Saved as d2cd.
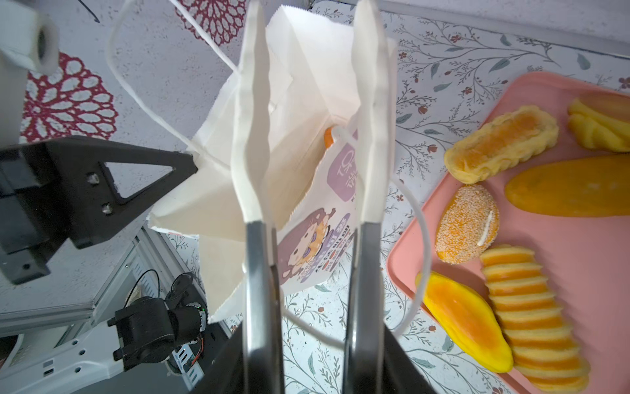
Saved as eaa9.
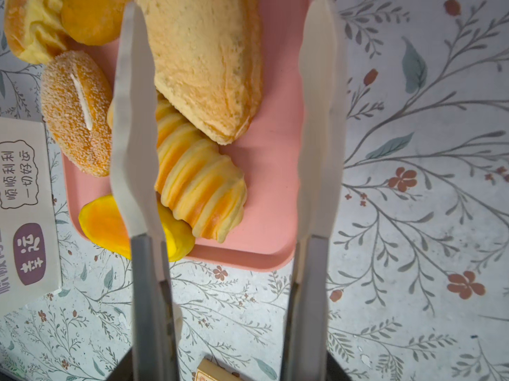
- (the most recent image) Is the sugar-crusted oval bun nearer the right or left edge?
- left
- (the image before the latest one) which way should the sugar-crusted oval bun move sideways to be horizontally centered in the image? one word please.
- left
